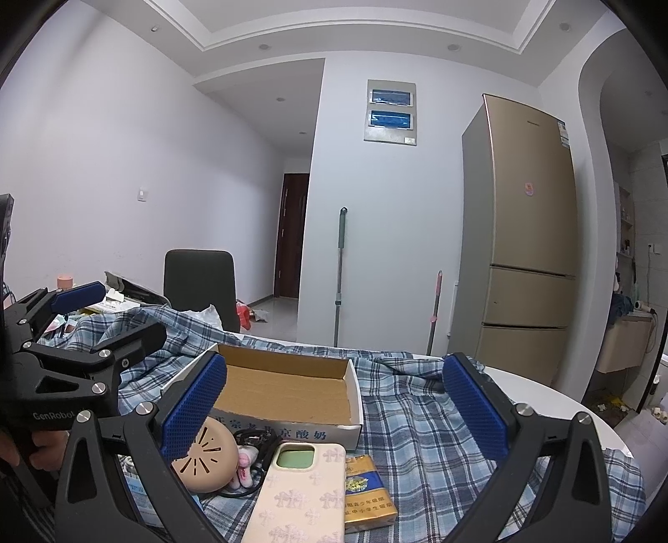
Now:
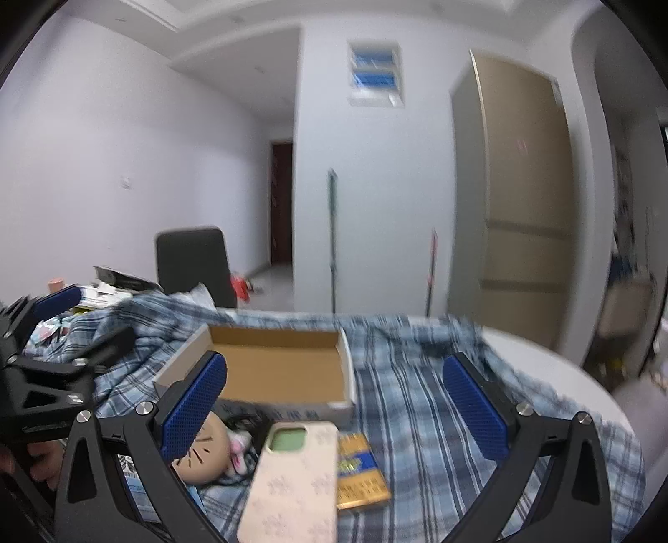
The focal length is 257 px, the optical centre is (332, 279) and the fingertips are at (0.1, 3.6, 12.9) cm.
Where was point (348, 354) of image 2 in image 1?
[356, 381]
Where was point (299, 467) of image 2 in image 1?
[307, 482]
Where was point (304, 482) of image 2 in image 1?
[312, 496]
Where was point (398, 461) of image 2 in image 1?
[403, 483]
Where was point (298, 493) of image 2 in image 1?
[306, 507]
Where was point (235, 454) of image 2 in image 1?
[241, 467]
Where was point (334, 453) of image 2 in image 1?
[342, 471]
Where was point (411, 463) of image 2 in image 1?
[416, 485]
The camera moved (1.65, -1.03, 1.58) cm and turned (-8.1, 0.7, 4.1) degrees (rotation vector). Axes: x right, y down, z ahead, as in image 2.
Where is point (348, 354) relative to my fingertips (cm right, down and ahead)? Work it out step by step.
In image 1: (356, 381)
Lens distortion: too large to triangulate
Depth ≈ 34.0 cm
Right of the camera ≈ 2.1 cm
Down from the camera ≈ 10.3 cm
Offset = (right, down, depth) − fingertips = (2.1, 10.3, 34.0) − (0.1, 3.6, 12.9) = (2.0, 6.7, 21.1) cm
Between the fingers? no
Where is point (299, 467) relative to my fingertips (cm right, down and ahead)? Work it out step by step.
In image 1: (307, 482)
Lens distortion: too large to triangulate
Depth ≈ 17.7 cm
Right of the camera ≈ -2.9 cm
Down from the camera ≈ 16.3 cm
Offset = (right, down, depth) − fingertips = (-2.9, 16.3, 17.7) − (0.1, 3.6, 12.9) = (-3.0, 12.7, 4.8) cm
Between the fingers? no
